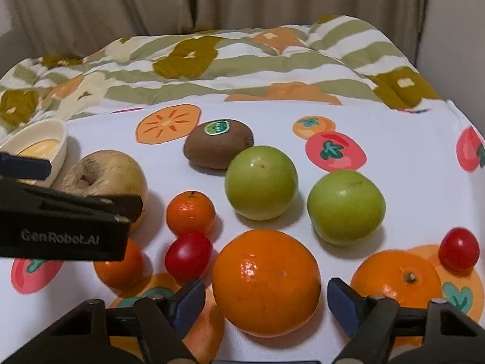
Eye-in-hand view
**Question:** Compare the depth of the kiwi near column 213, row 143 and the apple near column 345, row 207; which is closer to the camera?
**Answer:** The apple

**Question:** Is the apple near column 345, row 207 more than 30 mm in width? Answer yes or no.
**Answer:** Yes

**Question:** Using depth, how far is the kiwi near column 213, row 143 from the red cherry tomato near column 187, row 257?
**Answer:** Approximately 105 mm

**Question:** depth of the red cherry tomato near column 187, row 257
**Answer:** Approximately 179 mm

